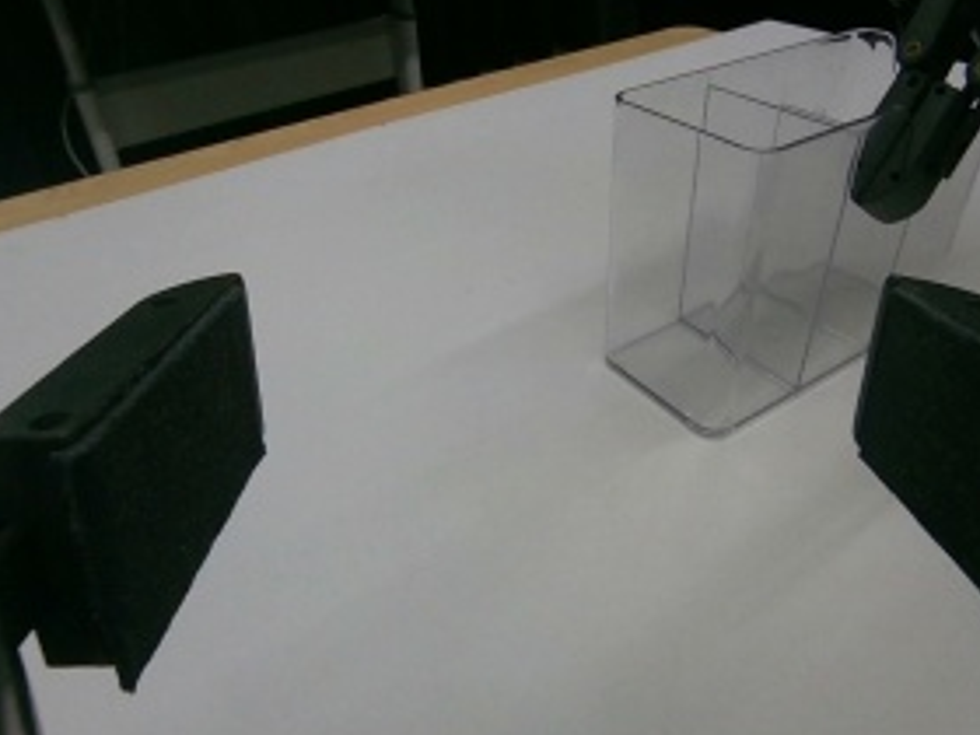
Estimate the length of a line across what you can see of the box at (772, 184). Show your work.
True size ≈ 15.8 cm
Edges: (623, 372), (887, 40)
Size in pixels = √((887 - 623)² + (372 - 40)²) = 424 px
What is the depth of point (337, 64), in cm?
180.1
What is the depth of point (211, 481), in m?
0.086
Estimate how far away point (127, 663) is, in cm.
7.1
